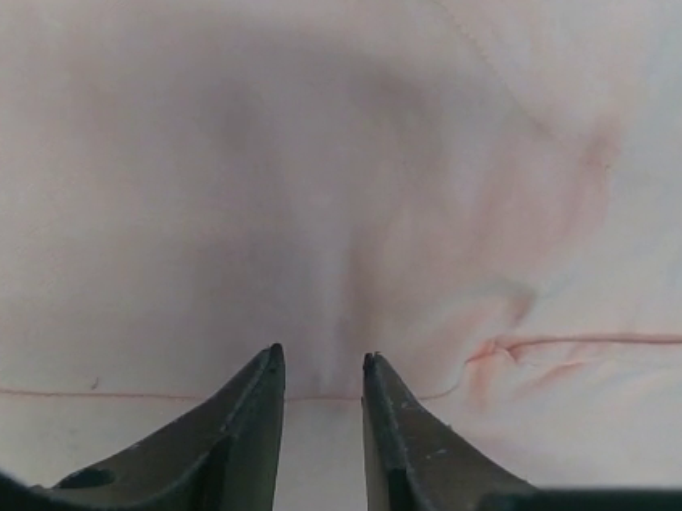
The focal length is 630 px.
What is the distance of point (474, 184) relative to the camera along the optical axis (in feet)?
0.603

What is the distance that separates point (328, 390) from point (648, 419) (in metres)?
0.153

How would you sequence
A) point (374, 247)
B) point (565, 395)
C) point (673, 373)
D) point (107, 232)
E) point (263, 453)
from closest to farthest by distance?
1. point (263, 453)
2. point (107, 232)
3. point (374, 247)
4. point (565, 395)
5. point (673, 373)

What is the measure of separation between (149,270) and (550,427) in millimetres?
160

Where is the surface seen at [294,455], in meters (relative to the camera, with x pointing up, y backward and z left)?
(-0.060, -0.187, 0.014)

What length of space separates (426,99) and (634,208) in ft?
0.305

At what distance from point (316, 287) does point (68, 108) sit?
0.075 m

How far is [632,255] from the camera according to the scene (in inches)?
8.70

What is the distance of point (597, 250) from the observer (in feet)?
0.698

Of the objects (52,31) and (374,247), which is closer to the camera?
(52,31)

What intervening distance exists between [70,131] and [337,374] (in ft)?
0.317

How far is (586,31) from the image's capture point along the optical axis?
184mm

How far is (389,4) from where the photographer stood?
15.7 cm

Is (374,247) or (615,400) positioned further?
(615,400)

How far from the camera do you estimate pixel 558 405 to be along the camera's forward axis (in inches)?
9.07

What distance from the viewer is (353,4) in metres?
0.153

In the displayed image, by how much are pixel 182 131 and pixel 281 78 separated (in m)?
0.026

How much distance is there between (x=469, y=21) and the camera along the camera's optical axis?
0.549 ft

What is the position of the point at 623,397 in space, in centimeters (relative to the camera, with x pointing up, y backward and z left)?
(-5.6, -24.5, -11.2)

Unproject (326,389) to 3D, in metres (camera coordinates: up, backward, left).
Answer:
(-0.040, -0.185, 0.004)

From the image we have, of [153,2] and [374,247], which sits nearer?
[153,2]

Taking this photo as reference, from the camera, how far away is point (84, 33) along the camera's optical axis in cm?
13.2

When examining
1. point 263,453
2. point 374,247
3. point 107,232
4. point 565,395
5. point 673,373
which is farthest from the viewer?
point 673,373
